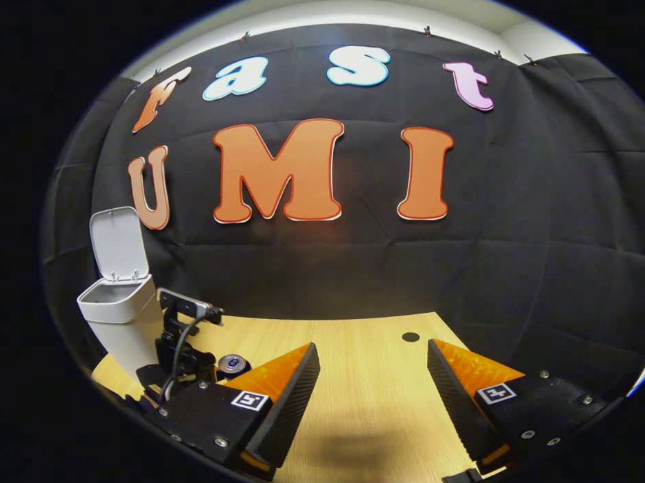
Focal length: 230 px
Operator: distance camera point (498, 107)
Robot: 44.1 centimetres
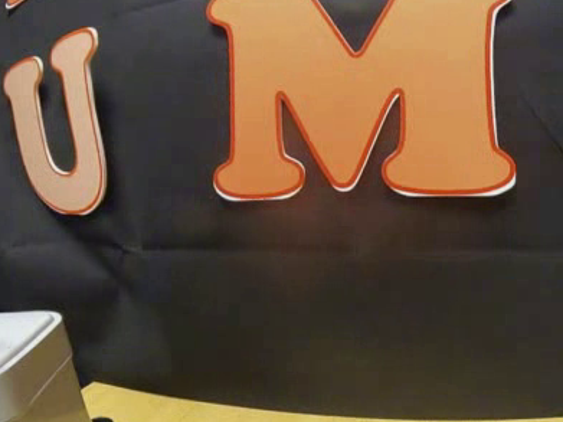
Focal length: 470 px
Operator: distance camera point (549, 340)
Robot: 47.5 centimetres
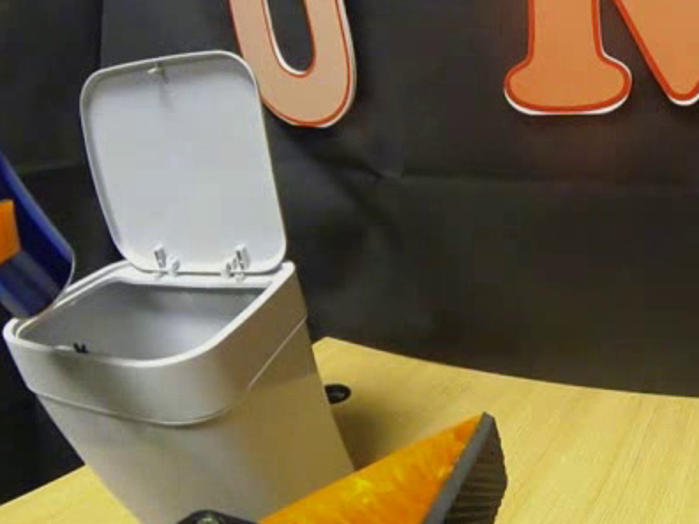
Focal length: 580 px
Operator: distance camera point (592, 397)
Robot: 58.4 centimetres
